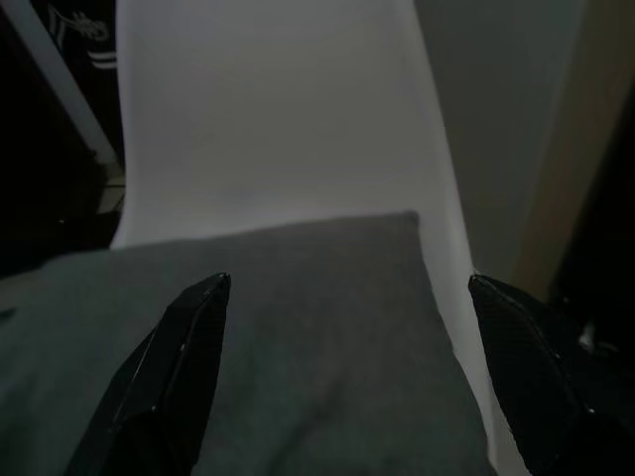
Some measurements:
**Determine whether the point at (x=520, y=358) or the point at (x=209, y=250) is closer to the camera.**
The point at (x=520, y=358)

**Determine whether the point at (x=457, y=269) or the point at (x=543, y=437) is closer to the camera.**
The point at (x=543, y=437)

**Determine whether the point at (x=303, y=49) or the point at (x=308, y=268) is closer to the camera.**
The point at (x=308, y=268)

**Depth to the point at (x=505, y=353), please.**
9.1 cm

